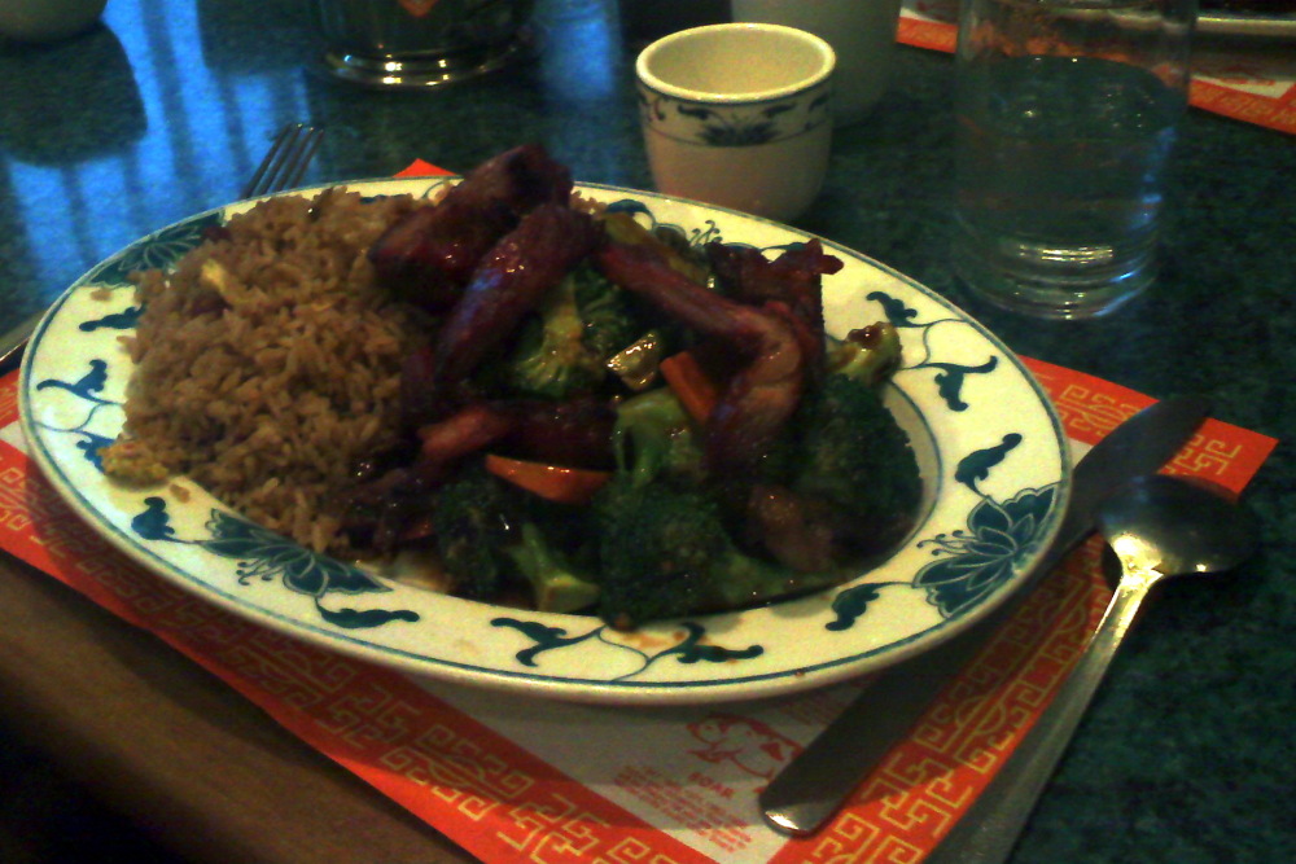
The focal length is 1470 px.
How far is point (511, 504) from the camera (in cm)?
41.4
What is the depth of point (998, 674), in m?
0.39
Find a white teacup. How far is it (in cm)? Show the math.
Location: (739, 117)
Opposite edges: (646, 49), (824, 174)
Size in the image = √((824 − 646)² + (174 − 49)²) = 218 px
True size ≈ 8.2 cm
Distance = focal length × true size ÷ size in the image = 1470 × 8.2 ÷ 218 = 55.3 cm
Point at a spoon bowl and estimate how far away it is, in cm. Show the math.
Location: (1176, 529)
Opposite edges: (1098, 521), (1257, 536)
Size in the image = √((1257 − 1098)² + (536 − 521)²) = 160 px
True size ≈ 4.4 cm
Distance = focal length × true size ÷ size in the image = 1470 × 4.4 ÷ 160 = 40.4 cm
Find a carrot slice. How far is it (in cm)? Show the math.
Location: (548, 478)
Opposite edges: (486, 466), (601, 487)
Size in the image = √((601 − 486)² + (487 − 466)²) = 117 px
True size ≈ 3.3 cm
Distance = focal length × true size ÷ size in the image = 1470 × 3.3 ÷ 117 = 41.5 cm
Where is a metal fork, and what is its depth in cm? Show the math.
Location: (285, 159)
Opposite edges: (252, 197), (316, 126)
Size in the image = √((316 − 252)² + (197 − 126)²) = 96 px
True size ≈ 4.0 cm
Distance = focal length × true size ÷ size in the image = 1470 × 4.0 ÷ 96 = 61.2 cm
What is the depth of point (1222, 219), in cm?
59.5
